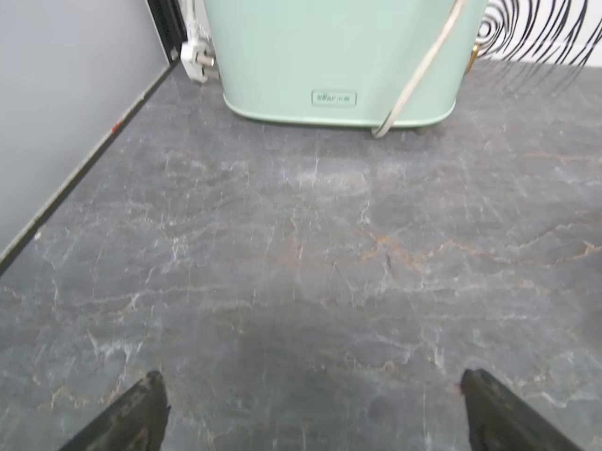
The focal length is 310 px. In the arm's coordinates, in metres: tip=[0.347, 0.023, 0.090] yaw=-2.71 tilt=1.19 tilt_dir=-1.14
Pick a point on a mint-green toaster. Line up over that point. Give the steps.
Mint-green toaster: pixel (334, 21)
Spot straight below the gripper: (313, 431)
Gap right in the image: about 0.015 m
Gap up in the image: about 0.214 m
Image right, in the arm's axes = (cos(yaw), sin(yaw)) = (cos(-2.71), sin(-2.71)) = (-0.908, -0.418)
Image up, in the arm's axes = (-sin(yaw), cos(yaw)) = (0.418, -0.908)
Move = gap right * image right + gap up * image up = 0.015 * (-0.908, -0.418) + 0.214 * (0.418, -0.908) = (0.076, -0.201) m
New position = tip + move = (0.347, 0.023) + (0.076, -0.201) = (0.423, -0.178) m
Length of the move = sqrt(0.076^2 + (-0.201)^2) = 0.215 m
Lined up to begin with (within 0.02 m)? 0.215 >= 0.02, so no
